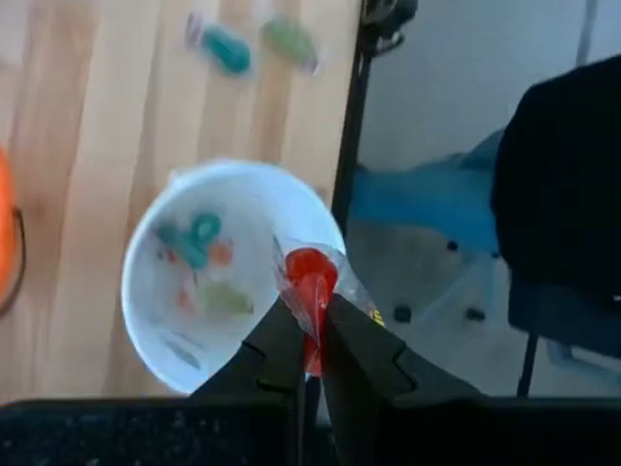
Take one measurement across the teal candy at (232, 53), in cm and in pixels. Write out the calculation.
Real size ~ 4.7 cm
Edges: (207, 28), (249, 70)
Size in the image = sqrt((249 - 207)**2 + (70 - 28)**2) = 59 px
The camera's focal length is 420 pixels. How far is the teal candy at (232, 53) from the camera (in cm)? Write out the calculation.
Distance from the camera = focal length * real size / size in the image = 420 * 4.7 / 59 = 33.5 cm
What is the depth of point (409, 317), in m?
1.52
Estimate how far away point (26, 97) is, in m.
0.30
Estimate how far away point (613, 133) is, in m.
0.56
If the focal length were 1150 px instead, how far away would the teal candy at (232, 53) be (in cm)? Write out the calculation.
Distance from the camera = focal length * real size / size in the image = 1150 * 4.7 / 59 = 91.6 cm
